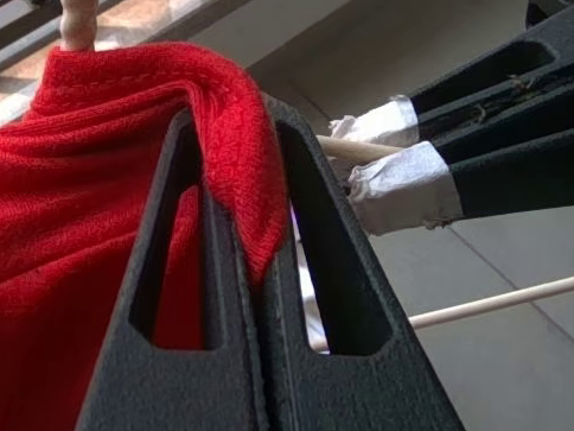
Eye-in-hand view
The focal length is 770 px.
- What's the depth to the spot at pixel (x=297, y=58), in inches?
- 50 inches
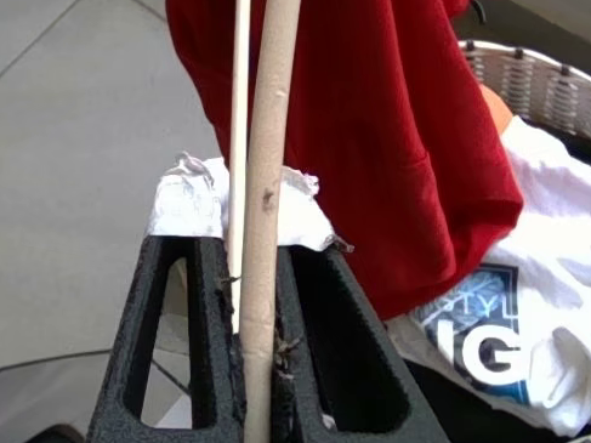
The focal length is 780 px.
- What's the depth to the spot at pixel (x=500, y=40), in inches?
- 43 inches
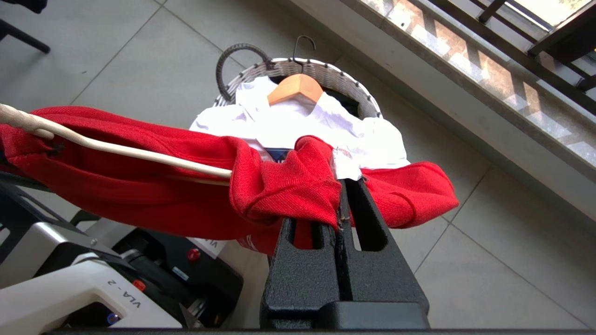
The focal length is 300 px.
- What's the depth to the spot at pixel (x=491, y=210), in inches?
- 37 inches
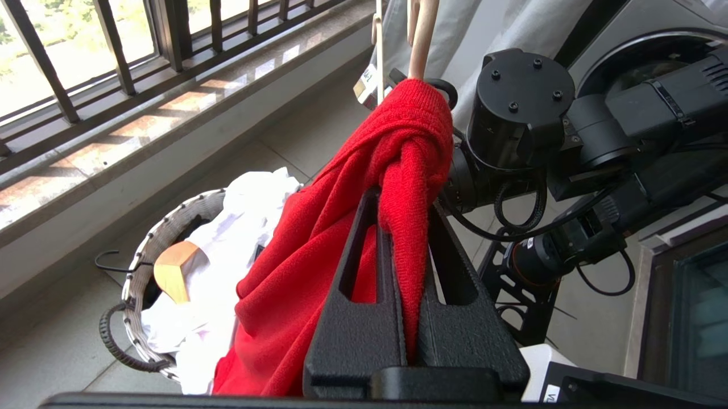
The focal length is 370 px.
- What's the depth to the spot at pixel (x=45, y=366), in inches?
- 32 inches
